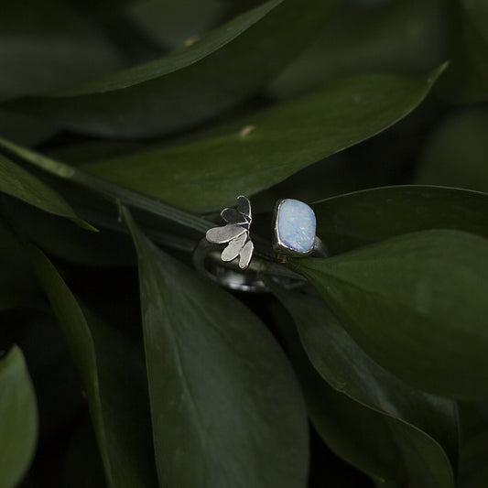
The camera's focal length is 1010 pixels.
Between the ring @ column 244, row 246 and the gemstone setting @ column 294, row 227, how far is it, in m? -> Best guess: 0.009 meters.
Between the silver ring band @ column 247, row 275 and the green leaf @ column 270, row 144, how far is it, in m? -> Best guess: 0.028 meters.
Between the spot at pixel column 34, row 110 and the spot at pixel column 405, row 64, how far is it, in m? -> Best guess: 0.074 meters.
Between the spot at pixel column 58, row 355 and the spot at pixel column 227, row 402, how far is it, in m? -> Best guess: 0.038 meters.
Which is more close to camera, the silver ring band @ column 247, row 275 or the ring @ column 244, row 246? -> I'd say the ring.
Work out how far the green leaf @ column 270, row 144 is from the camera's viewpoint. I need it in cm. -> Looks like 16.6 centimeters.
